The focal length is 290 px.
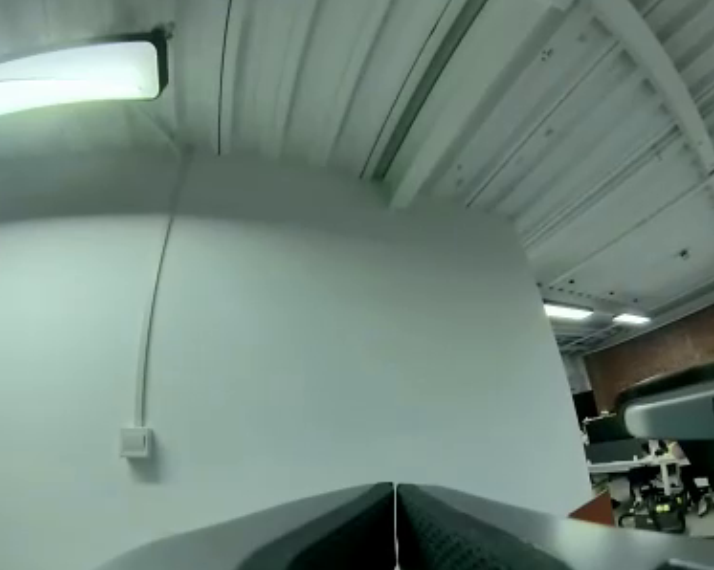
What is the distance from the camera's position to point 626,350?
4752 millimetres

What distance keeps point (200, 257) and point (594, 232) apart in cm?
301.1

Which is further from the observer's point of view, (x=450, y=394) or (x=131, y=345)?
(x=450, y=394)

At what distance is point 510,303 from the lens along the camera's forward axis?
1.561 m

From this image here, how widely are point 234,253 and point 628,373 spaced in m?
7.537

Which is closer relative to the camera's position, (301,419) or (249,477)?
(249,477)

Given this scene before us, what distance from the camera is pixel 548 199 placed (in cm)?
188.9

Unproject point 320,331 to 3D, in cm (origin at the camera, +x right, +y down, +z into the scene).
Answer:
(-13.9, 17.4, 108.9)

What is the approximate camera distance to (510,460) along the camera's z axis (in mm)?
1048

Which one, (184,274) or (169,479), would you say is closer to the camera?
(169,479)

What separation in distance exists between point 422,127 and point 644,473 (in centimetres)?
461.0

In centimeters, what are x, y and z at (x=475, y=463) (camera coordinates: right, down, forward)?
(48.8, 73.8, 98.9)

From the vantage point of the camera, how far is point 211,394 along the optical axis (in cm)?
85.1

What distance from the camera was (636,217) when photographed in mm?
1961

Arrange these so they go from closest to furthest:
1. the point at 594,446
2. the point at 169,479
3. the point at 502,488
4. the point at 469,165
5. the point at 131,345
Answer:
the point at 169,479
the point at 131,345
the point at 502,488
the point at 469,165
the point at 594,446

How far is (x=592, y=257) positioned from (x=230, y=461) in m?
3.526

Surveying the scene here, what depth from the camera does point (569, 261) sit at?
2630 millimetres

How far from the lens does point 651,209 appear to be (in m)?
1.857

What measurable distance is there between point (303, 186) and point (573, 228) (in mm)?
2252

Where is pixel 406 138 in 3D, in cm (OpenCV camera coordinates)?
(23.8, -76.0, 145.0)

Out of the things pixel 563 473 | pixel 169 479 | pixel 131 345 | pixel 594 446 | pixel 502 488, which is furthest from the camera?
pixel 594 446

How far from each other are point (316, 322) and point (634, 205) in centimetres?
272.4

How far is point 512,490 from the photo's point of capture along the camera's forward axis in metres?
0.967
